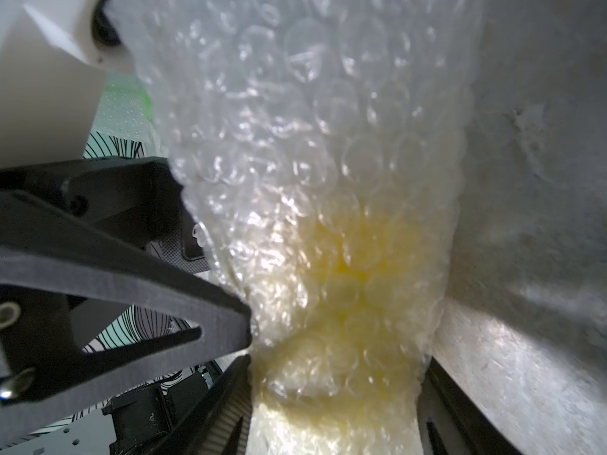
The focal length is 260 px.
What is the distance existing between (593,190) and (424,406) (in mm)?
83

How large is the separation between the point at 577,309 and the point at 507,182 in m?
0.046

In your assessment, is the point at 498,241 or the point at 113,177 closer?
the point at 498,241

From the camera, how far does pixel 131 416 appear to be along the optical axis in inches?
15.95

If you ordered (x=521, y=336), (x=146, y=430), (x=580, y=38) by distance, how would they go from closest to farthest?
(x=580, y=38) → (x=521, y=336) → (x=146, y=430)

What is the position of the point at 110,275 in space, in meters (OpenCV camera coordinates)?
(-0.054, 0.013, 0.079)

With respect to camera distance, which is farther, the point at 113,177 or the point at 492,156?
the point at 113,177

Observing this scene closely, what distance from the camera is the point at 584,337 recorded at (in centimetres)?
7.7

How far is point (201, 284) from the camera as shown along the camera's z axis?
9.1 cm

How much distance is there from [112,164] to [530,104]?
177 millimetres

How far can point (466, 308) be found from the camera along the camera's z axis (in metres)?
0.106

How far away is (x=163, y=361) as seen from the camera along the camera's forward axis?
0.305 ft

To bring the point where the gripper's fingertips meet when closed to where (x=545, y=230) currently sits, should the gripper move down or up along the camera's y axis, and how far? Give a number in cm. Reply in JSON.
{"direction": "up", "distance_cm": 4.9}

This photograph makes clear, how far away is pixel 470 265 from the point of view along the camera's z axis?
10.1 cm

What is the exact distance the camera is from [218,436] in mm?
75

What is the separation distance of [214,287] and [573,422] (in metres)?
0.136

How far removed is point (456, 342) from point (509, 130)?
87 millimetres

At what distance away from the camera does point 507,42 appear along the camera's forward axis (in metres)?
0.079

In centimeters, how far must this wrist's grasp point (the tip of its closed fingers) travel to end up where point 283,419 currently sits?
2.1

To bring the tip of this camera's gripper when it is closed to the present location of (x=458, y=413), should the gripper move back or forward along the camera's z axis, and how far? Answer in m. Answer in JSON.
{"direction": "back", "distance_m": 0.032}

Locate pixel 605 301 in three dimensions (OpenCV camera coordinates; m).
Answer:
(0.096, 0.022, 0.071)

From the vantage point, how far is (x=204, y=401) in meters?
0.077

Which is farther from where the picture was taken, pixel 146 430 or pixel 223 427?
pixel 146 430

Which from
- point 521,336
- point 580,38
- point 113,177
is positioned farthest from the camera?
point 113,177

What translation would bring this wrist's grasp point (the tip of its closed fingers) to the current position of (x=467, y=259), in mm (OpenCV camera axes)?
(59, -37, 7)

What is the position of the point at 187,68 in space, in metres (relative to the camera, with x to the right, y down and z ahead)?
(-0.025, -0.032, 0.058)

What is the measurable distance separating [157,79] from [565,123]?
4.56 inches
